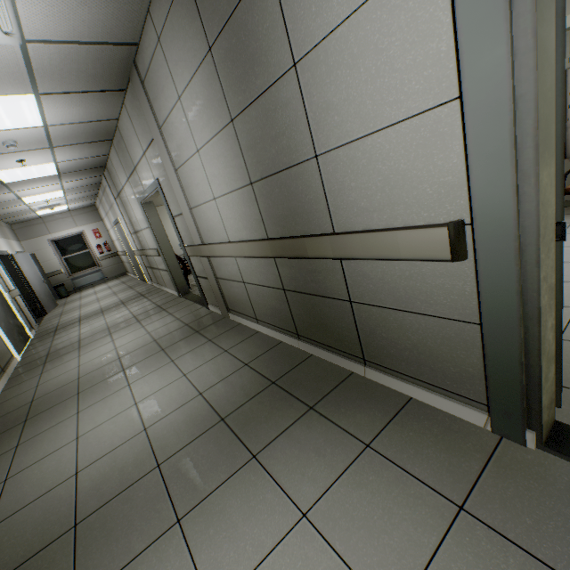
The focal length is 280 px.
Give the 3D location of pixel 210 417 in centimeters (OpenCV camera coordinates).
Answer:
(-59, 105, 227)

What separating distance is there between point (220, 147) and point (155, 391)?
2440 mm

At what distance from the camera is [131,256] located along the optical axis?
32.6ft

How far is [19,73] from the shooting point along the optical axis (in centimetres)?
284

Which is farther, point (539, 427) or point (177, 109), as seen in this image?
point (177, 109)

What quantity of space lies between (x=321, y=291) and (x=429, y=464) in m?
1.25

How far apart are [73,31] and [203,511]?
12.7ft

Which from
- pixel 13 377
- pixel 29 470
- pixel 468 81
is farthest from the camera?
pixel 13 377

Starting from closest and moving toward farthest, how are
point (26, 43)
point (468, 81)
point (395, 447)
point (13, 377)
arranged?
point (468, 81), point (395, 447), point (26, 43), point (13, 377)

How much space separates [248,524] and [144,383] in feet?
7.03

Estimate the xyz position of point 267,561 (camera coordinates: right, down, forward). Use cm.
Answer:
(-8, 122, 126)

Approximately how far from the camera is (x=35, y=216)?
36.0ft

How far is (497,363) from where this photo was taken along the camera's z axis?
1344mm

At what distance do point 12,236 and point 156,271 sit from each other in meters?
7.17

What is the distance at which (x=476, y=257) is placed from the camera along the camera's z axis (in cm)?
123

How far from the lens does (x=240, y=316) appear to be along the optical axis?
12.7ft

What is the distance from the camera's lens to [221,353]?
325cm

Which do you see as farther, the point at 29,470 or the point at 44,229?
the point at 44,229

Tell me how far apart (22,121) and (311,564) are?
5.52 meters

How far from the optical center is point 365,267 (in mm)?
1780

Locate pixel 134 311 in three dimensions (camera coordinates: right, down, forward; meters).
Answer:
(-3.35, 0.58, 6.32)

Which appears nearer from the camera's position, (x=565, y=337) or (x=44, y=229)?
(x=565, y=337)

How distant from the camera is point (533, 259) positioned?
3.59ft
